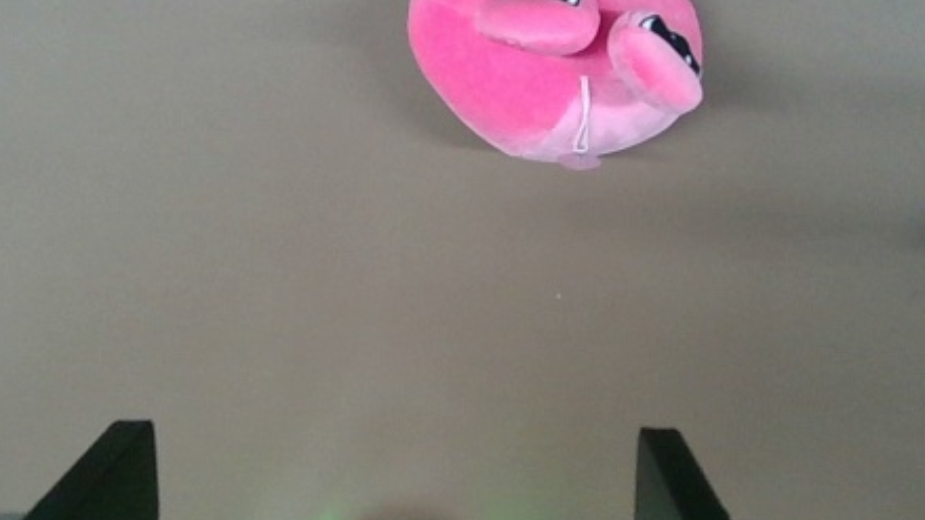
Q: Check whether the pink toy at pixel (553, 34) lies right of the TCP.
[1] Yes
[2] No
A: [1] Yes
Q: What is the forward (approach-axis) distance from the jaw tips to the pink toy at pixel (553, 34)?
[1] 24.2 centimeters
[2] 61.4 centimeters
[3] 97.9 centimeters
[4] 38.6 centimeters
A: [1] 24.2 centimeters
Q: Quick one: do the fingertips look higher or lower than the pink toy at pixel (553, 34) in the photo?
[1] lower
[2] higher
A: [1] lower
